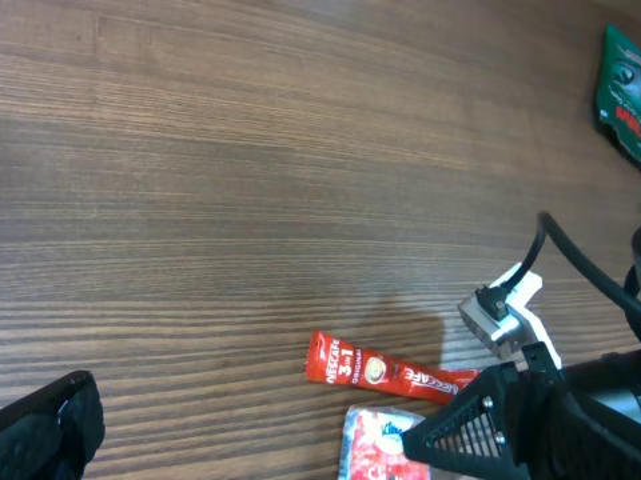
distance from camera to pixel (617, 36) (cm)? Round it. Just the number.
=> 72
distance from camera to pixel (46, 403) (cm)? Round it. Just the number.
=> 8
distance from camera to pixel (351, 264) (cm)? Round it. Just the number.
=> 34
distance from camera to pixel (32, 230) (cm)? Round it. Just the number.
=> 25
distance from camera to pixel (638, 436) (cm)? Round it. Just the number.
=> 7
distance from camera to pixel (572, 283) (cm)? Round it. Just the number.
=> 45
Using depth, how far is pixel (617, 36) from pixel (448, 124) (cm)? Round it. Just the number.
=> 50
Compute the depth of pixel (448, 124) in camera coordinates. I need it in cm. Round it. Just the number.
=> 46
